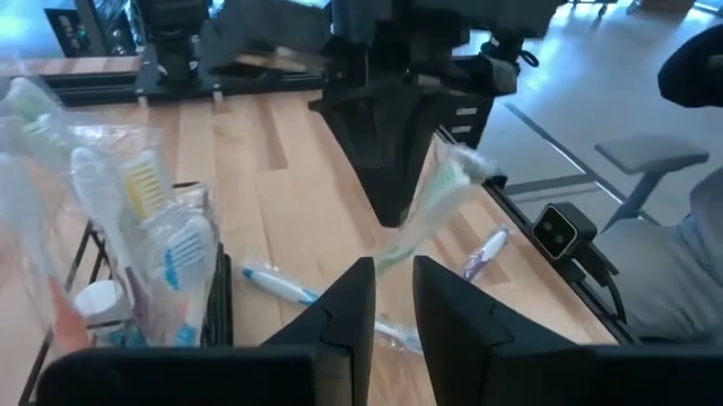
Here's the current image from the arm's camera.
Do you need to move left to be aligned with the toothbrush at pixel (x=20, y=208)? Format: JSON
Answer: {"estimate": true}
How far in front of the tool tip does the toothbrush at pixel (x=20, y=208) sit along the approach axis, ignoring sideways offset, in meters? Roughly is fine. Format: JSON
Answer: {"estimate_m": 0.04}
